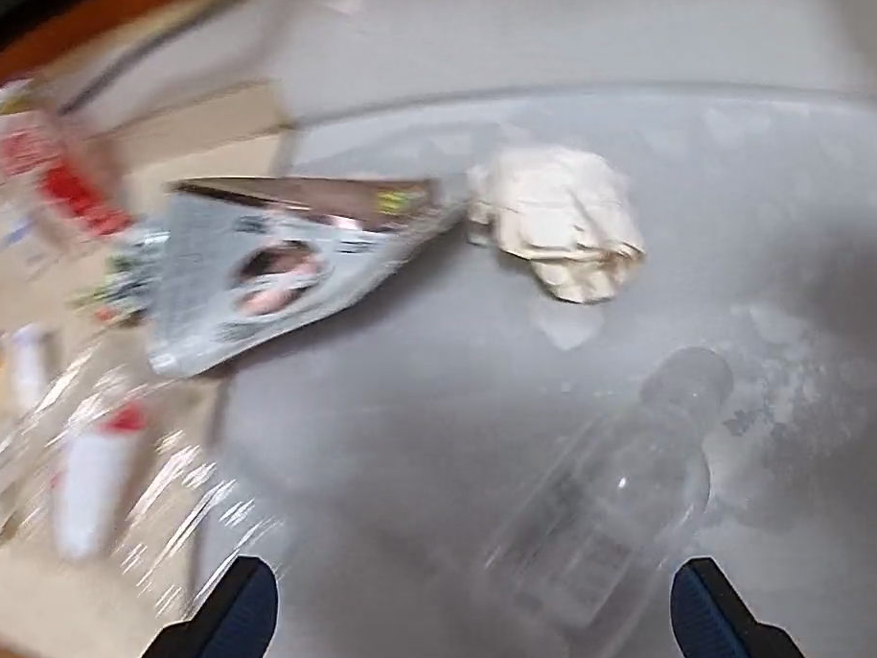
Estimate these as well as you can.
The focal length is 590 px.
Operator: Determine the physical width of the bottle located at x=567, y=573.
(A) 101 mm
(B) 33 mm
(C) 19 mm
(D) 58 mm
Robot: D
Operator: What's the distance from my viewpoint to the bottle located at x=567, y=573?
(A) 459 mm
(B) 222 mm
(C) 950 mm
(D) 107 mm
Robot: B
